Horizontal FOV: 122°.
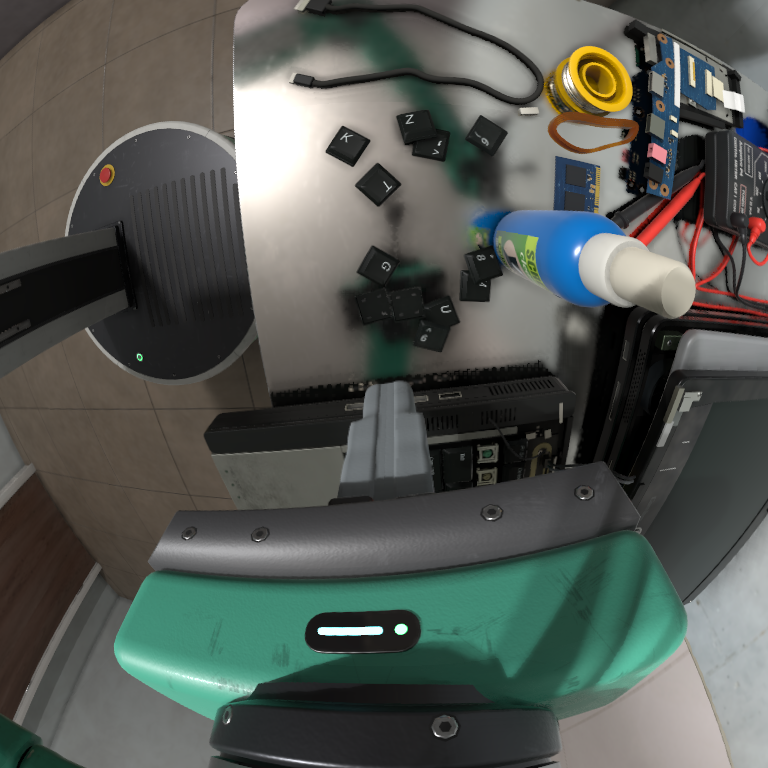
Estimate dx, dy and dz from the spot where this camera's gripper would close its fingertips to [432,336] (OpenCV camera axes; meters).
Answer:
(0.024, -0.035, 0.038)

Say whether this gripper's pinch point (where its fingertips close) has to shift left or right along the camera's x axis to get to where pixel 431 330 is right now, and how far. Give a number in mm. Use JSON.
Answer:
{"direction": "right", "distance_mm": 23}

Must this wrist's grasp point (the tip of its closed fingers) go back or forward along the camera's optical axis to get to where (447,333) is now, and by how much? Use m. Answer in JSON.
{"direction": "forward", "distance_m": 0.036}

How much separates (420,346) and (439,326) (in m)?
0.017

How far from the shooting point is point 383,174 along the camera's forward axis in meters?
0.165

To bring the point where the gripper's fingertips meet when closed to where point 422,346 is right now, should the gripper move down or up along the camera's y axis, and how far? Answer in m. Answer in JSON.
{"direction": "up", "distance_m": 0.030}

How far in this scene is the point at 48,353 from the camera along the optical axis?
983mm

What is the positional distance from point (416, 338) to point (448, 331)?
0.062ft

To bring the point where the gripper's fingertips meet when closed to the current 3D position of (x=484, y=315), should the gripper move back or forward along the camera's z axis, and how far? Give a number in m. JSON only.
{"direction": "forward", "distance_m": 0.036}

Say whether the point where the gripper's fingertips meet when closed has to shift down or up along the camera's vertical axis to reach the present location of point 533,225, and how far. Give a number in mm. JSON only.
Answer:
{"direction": "up", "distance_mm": 73}

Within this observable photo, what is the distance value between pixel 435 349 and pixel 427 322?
0.060 ft

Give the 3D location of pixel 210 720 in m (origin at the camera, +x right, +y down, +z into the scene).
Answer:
(-0.967, 1.876, 1.203)

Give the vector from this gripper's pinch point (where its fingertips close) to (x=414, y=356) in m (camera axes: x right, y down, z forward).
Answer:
(0.015, -0.025, 0.049)

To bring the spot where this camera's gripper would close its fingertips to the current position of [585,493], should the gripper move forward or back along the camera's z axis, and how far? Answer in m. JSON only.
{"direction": "back", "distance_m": 0.100}

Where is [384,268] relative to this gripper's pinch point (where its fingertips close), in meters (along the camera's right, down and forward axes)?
(-0.003, -0.071, 0.024)

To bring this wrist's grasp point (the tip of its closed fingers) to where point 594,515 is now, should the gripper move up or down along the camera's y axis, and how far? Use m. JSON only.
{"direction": "down", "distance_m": 0.018}

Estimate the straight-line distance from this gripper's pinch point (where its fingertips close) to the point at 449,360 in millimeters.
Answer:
65

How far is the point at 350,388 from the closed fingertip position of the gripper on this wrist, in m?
0.065

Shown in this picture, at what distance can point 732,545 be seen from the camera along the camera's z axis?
0.736 ft

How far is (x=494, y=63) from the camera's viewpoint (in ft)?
0.439
